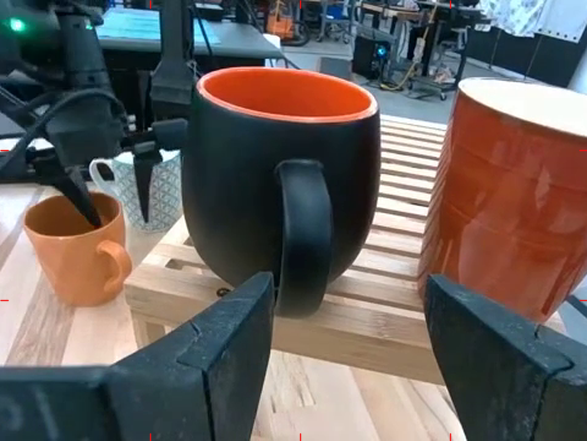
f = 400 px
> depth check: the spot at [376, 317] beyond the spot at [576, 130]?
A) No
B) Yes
B)
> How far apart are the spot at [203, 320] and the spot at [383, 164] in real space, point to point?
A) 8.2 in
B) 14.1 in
B)
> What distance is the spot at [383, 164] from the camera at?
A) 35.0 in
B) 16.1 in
B)
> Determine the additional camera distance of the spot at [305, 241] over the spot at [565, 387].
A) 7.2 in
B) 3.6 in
B)
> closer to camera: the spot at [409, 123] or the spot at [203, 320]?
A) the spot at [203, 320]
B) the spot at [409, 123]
A)
